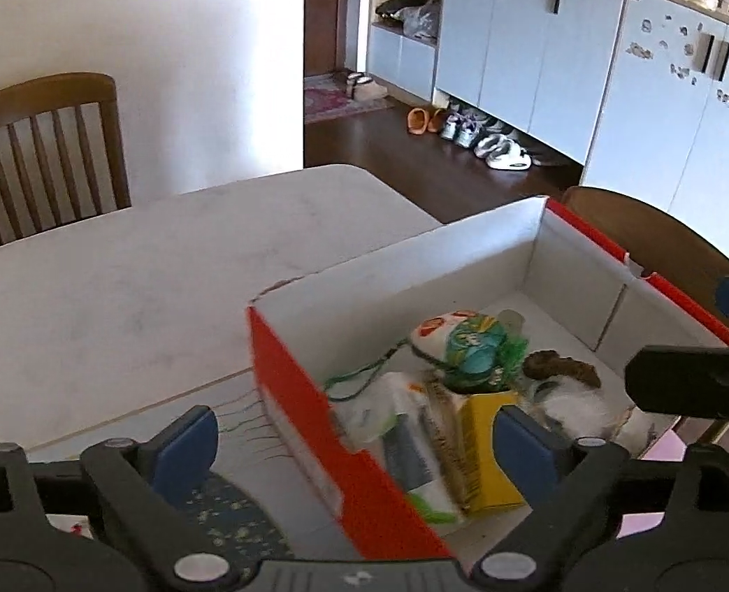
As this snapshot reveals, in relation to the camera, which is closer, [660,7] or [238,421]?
[238,421]

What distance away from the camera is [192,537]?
0.210 feet

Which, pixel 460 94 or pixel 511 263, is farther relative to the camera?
pixel 460 94

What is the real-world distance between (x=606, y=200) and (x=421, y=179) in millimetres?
1600

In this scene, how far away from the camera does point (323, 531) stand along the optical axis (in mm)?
306

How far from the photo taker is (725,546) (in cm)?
5.3

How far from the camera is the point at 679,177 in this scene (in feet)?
5.28

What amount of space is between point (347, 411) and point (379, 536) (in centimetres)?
12.7

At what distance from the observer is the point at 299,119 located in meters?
1.38

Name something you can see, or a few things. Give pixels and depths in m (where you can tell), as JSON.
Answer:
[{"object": "yellow carton", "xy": [484, 453]}, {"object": "pale tabletop", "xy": [81, 298], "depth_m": 0.446}, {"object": "red-sided cardboard box", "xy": [291, 381], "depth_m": 0.287}]

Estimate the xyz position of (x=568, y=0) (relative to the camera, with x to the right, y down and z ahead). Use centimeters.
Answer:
(80.1, -115.0, 169.8)

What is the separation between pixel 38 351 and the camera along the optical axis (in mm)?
392

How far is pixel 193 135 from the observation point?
1.23 metres

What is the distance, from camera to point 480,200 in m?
2.09

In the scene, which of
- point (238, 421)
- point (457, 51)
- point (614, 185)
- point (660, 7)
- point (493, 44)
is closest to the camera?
point (238, 421)

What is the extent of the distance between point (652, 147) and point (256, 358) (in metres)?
1.84

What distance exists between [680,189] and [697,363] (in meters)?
1.89

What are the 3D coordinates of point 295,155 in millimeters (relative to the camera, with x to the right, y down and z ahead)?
(-197, -400, 1448)
